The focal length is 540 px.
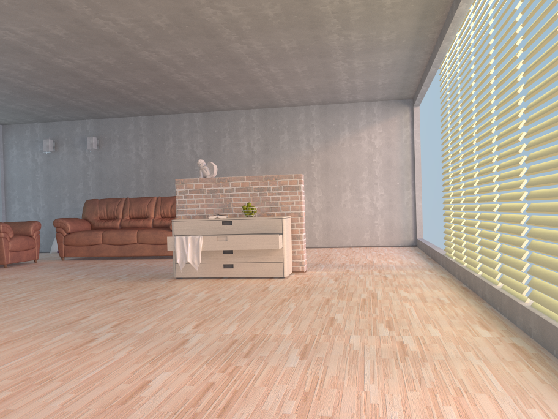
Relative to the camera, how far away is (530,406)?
71.4 inches

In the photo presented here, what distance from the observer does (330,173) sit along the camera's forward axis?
9.38 metres

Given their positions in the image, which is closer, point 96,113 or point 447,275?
point 447,275

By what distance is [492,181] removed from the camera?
360 centimetres

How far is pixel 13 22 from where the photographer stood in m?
4.98

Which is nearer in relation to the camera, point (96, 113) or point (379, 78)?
point (379, 78)

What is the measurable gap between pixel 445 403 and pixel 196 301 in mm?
2588

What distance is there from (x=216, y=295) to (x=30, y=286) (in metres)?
2.11

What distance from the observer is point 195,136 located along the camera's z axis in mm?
9760

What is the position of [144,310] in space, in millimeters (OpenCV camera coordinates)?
(-944, 712, 3791)

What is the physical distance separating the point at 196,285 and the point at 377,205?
494 cm

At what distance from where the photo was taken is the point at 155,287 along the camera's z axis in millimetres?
4976

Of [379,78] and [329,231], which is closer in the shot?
[379,78]

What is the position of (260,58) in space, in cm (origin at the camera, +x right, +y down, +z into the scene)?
(-22, -178, 641)

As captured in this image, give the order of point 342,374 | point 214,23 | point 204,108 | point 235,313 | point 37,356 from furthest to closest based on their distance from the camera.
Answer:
1. point 204,108
2. point 214,23
3. point 235,313
4. point 37,356
5. point 342,374

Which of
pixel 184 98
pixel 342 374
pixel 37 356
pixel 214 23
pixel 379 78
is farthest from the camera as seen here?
pixel 184 98

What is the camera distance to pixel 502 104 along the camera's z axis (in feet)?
10.8

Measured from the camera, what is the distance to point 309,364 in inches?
93.1

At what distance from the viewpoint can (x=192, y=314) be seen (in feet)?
11.8

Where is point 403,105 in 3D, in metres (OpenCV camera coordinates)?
(2.09, -1.74, 9.17)

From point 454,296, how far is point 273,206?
236cm

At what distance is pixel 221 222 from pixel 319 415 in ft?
12.4

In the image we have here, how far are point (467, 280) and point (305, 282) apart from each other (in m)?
1.42
